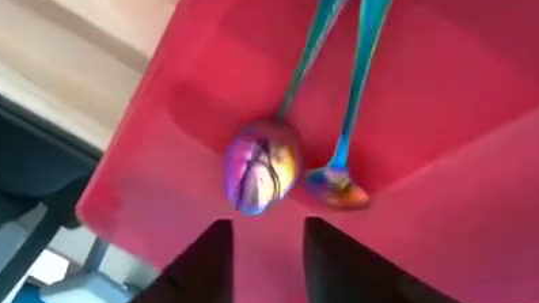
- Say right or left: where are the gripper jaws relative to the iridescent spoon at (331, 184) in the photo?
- left
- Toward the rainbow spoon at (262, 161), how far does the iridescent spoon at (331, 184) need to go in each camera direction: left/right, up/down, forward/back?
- left by 3.5 cm; up by 1.1 cm; back by 2.8 cm
